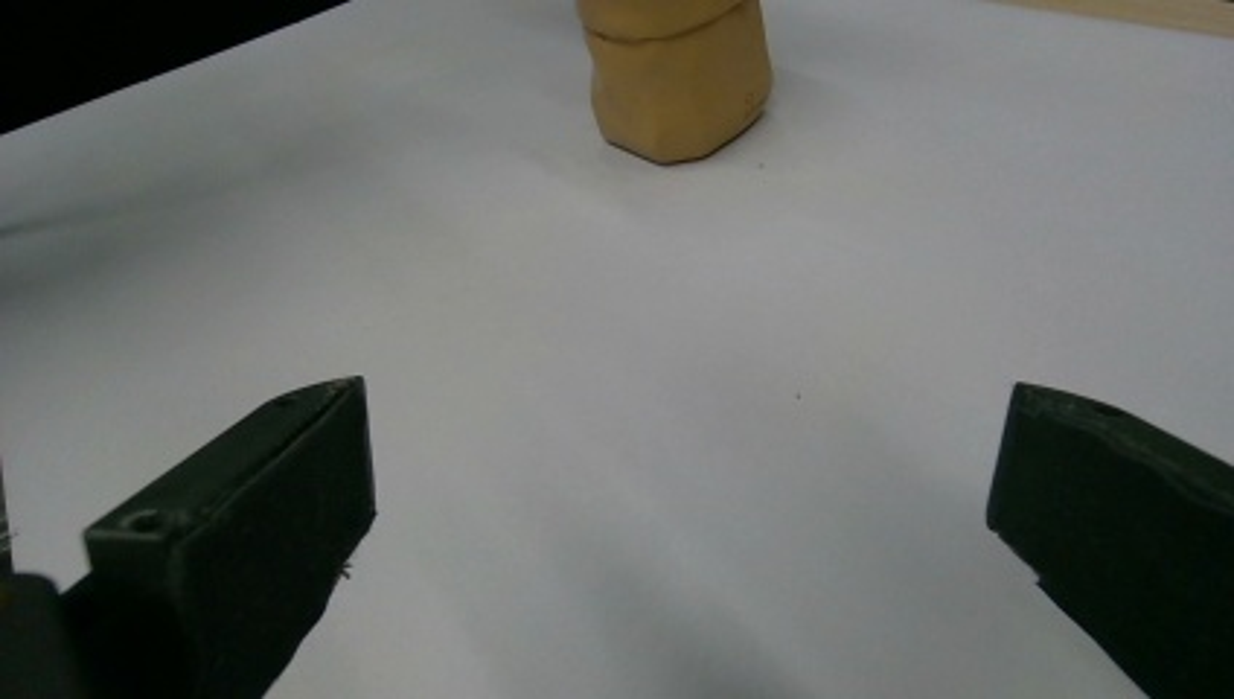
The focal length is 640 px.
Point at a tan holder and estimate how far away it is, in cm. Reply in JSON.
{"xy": [676, 74], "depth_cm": 25.7}
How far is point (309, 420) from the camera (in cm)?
7.7
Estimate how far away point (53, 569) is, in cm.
19.7
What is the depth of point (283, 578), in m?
0.069
